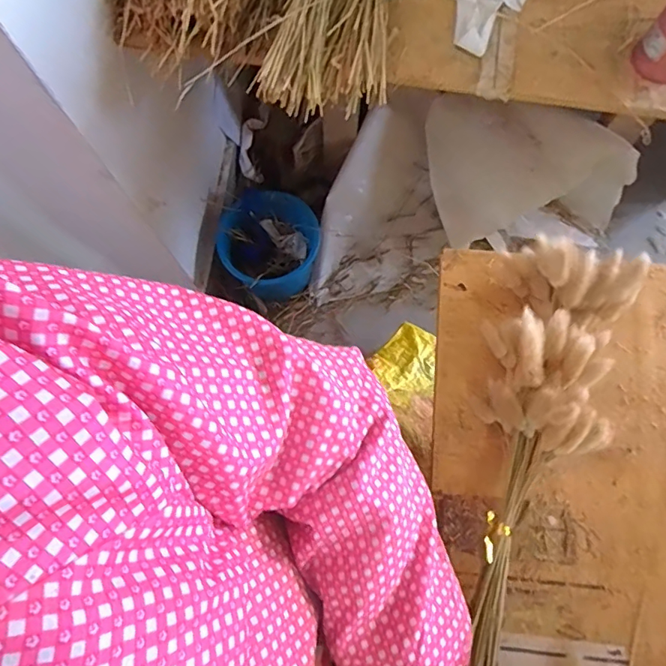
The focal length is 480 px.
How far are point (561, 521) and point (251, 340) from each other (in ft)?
1.064

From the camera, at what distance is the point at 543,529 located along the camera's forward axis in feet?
1.335

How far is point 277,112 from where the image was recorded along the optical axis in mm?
1018

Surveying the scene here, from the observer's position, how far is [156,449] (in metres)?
0.186

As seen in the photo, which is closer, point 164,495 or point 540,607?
point 164,495

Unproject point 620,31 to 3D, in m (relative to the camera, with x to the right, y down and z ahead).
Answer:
(0.317, -0.333, 0.533)

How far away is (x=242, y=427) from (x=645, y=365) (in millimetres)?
394

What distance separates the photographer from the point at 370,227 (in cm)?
104.5

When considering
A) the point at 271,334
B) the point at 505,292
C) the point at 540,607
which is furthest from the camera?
the point at 505,292

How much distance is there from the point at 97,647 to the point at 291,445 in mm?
134

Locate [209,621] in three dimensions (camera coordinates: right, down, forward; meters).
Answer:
(-0.046, 0.107, 0.178)

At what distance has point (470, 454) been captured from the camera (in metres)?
0.427

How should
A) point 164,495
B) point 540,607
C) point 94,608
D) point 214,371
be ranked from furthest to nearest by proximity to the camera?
point 540,607, point 214,371, point 164,495, point 94,608

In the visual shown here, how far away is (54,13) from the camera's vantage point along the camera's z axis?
48.3 cm

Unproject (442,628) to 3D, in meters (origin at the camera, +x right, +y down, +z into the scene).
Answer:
(0.069, 0.185, 0.302)

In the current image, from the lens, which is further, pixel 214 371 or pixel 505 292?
pixel 505 292

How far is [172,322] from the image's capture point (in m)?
0.239

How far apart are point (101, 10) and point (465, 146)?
2.263 ft

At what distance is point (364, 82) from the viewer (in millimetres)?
481

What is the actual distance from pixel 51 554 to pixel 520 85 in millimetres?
590

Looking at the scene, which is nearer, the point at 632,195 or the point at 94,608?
the point at 94,608

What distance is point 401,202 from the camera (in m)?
1.070

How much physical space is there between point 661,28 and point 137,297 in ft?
1.898
